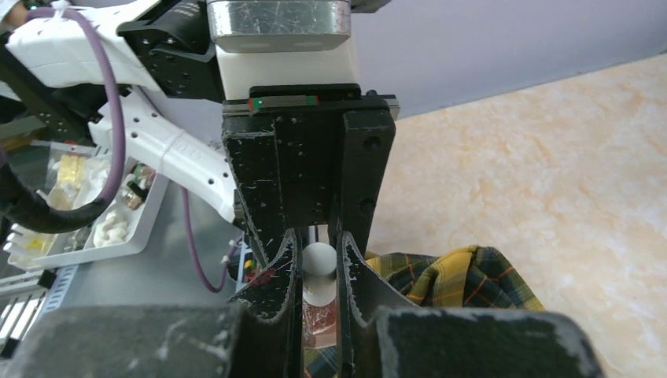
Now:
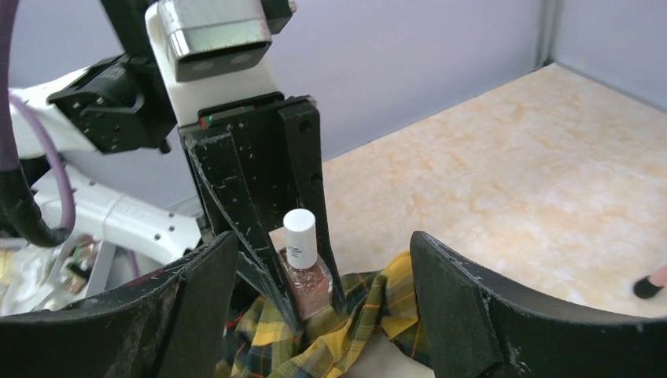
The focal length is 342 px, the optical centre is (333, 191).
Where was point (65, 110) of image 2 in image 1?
[134, 45]
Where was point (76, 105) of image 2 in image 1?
[145, 41]
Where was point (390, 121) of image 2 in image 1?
[471, 87]
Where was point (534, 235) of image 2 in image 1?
[616, 256]
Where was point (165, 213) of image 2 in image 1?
[221, 157]
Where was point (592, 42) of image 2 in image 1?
out of view
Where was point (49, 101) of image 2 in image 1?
[118, 33]
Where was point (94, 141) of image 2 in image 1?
[160, 83]
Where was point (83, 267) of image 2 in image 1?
[142, 186]
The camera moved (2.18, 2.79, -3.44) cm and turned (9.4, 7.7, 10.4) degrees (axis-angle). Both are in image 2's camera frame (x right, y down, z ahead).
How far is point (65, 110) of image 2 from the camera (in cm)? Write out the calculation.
Match in image 1: (134, 45)
Lens distortion: small
Without the rotation = (134, 45) rotated by (-9.4, -7.7, -10.4) degrees = (59, 140)
Shift in y = 140 - 110 = 30 px
Pixels from centre = 140 - 191 = -51 px
Depth = (focal length * move down - pixels from centre * move ahead) / shift = (342 * 2.79 - (-51) * (-3.44)) / 30 = (954.18 - 175.44) / 30 = 778.74 / 30 = 26.0 cm
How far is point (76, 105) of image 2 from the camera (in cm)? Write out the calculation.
Match in image 1: (145, 41)
Lens distortion: small
Without the rotation = (145, 41) rotated by (-9.4, -7.7, -10.4) degrees = (71, 134)
Shift in y = 134 - 105 = 29 px
Pixels from centre = 134 - 191 = -57 px
Depth = (focal length * move down - pixels from centre * move ahead) / shift = (342 * 2.79 - (-57) * (-3.44)) / 29 = (954.18 - 196.08) / 29 = 758.1 / 29 = 26.1 cm
